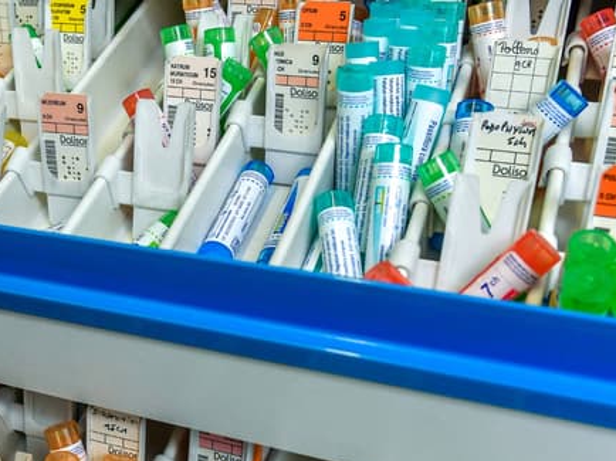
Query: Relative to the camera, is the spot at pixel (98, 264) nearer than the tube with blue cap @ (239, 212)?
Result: yes
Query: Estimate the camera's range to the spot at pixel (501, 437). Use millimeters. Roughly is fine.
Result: 582 mm
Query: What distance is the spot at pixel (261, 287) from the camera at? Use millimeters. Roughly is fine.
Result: 595 mm
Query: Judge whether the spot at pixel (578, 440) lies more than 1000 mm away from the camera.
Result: no
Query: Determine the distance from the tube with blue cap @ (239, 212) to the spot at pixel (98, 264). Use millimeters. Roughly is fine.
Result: 126 mm
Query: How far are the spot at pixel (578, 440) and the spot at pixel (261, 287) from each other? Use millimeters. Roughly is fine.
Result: 138 mm
